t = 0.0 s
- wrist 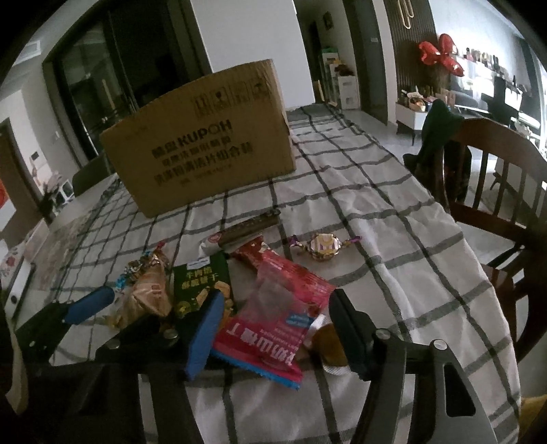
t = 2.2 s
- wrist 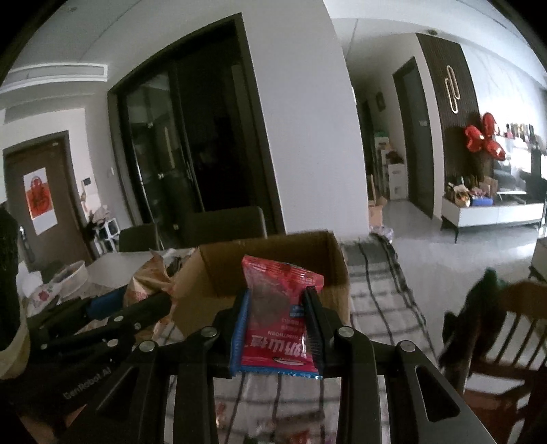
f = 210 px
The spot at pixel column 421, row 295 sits 117.1 cm from the camera.
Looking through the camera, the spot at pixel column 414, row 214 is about 238.0 cm away.
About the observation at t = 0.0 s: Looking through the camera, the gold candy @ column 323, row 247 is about 15.5 cm away.
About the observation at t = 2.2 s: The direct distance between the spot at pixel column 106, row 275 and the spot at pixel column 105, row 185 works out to 166.9 cm.
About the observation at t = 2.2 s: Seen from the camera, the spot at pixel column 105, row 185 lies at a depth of 169.4 cm.
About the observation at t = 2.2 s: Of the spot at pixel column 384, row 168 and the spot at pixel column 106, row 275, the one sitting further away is the spot at pixel column 384, row 168.
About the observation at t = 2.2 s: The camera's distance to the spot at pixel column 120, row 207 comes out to 175.1 cm.
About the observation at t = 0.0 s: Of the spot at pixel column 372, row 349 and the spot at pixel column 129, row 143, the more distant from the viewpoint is the spot at pixel column 129, row 143.
